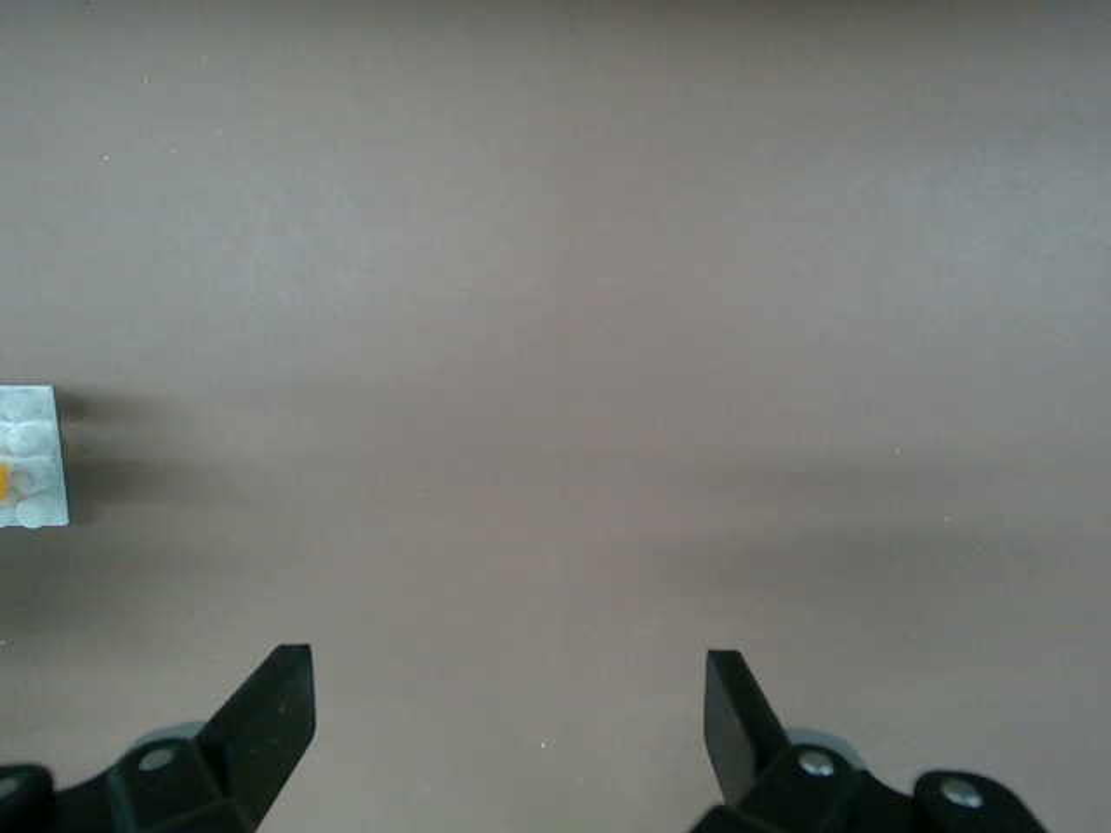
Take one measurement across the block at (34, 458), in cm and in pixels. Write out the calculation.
Actual span ≈ 12.7 cm
Edges: (34, 386), (34, 528)
Apparent span = 528 − 386 = 142 px
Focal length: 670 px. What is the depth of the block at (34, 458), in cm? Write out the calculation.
Depth = focal length × actual span ÷ apparent span = 670 × 12.7 ÷ 142 = 59.9 cm
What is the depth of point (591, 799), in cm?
64.5
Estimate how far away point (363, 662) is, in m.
0.627
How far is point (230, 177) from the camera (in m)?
0.562
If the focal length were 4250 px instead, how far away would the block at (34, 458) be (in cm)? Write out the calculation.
Depth = focal length × actual span ÷ apparent span = 4250 × 12.7 ÷ 142 = 380.1 cm
